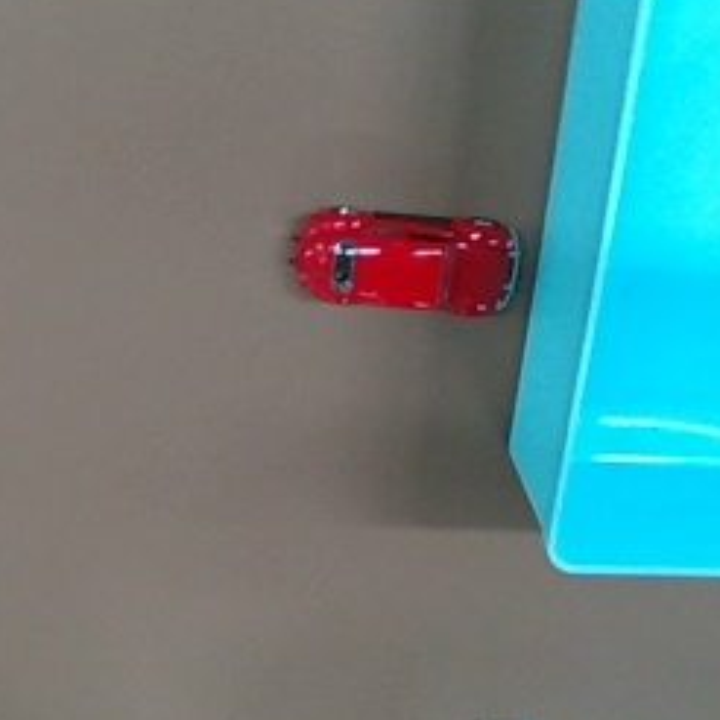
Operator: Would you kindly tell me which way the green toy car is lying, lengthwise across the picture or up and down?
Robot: The car is red, and lies lengthwise across.
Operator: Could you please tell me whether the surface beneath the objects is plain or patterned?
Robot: It is plain.
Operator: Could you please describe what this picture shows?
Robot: A small red toy car sits on a plain grey-brown surface, next to a bright blue plastic container that is partly out of view on the right.
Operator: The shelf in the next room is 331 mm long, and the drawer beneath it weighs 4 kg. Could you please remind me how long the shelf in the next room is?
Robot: 331 mm
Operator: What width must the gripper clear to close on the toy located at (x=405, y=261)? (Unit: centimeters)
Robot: about 4.4 cm
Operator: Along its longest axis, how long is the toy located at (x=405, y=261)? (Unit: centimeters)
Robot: about 10.8 cm
